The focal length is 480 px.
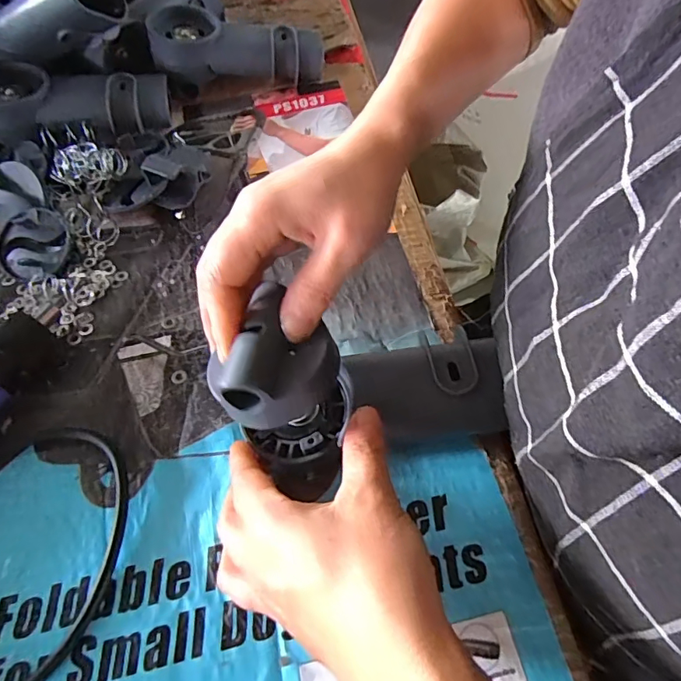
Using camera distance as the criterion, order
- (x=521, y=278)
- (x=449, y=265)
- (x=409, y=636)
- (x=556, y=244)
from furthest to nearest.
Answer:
(x=449, y=265), (x=521, y=278), (x=556, y=244), (x=409, y=636)

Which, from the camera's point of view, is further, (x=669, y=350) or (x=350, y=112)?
(x=350, y=112)

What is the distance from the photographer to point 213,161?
42.0 cm

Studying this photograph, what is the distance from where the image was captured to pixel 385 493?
207 millimetres

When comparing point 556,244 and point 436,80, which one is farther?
point 436,80

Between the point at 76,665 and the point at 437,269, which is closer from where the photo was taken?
the point at 76,665

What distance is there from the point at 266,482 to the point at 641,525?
0.150m

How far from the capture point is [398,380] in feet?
0.898

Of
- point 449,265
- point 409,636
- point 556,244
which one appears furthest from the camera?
point 449,265

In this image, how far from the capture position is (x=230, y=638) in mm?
251

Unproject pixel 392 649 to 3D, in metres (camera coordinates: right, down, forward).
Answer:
(0.017, 0.102, 0.164)

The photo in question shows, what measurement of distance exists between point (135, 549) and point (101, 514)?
2.9 centimetres

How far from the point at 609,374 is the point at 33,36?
48.8cm

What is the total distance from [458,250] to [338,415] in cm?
90.4

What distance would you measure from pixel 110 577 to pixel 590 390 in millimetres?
255

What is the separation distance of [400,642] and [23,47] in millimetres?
508

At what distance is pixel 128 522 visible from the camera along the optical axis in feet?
0.903

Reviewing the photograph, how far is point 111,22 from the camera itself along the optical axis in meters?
0.373

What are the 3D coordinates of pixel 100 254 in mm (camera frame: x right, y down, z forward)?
(-188, -68, 370)

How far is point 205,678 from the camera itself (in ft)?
0.792

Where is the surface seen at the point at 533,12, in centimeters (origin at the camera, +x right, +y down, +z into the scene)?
(11.7, -19.9, 28.2)

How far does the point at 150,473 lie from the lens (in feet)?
0.949

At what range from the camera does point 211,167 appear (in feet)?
1.360
